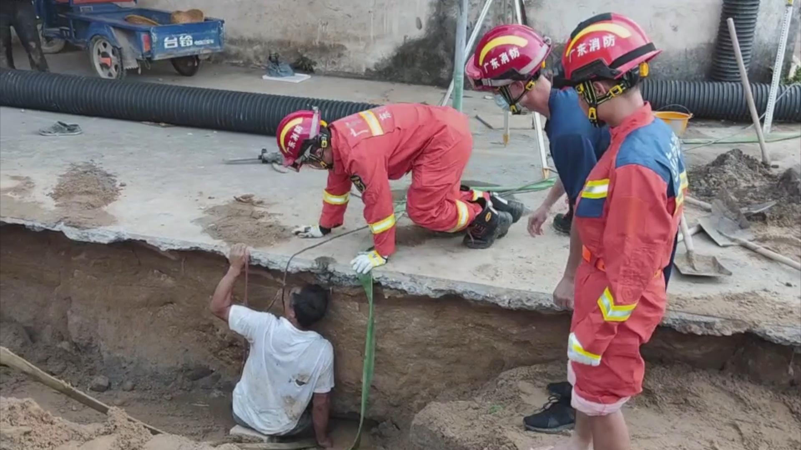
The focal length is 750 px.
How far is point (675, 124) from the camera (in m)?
4.684
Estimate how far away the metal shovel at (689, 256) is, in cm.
376.8
